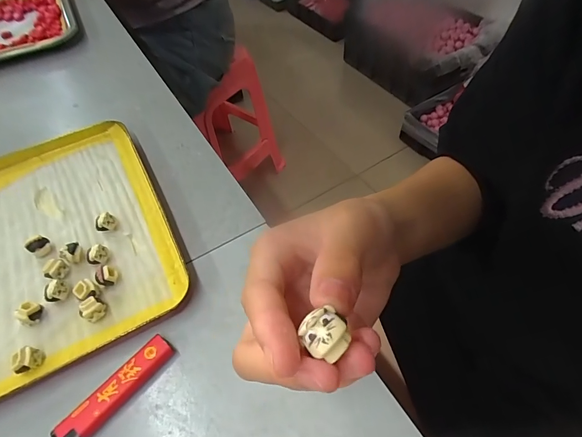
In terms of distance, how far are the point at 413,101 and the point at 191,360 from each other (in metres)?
1.661

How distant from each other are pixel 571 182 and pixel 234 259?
247 mm

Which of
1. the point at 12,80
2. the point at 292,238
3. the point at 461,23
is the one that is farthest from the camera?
the point at 461,23

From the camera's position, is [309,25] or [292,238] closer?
[292,238]

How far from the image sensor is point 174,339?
255 mm

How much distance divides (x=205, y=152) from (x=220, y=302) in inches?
6.56

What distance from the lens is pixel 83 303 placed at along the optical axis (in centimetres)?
25.7

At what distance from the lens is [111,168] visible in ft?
1.139

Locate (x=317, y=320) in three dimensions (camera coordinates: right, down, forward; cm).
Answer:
(0.8, 3.2, 11.4)

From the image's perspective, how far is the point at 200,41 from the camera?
852 millimetres

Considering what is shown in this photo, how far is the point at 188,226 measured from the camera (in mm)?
310

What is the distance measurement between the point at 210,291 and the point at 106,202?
0.438 ft

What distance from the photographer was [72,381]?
9.46 inches

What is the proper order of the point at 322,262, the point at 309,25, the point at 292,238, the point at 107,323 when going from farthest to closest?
the point at 309,25 > the point at 107,323 > the point at 292,238 > the point at 322,262

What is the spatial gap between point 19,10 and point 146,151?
0.407 m

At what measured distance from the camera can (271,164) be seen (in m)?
1.330

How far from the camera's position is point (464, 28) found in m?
1.447

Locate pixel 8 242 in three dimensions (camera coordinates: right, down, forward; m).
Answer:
(-0.242, 0.021, 0.309)

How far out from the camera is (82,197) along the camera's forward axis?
1.071 feet

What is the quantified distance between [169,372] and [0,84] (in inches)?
18.44

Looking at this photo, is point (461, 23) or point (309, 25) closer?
point (461, 23)

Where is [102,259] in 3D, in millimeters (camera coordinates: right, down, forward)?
(-150, 32, 286)

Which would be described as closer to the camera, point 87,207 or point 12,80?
point 87,207
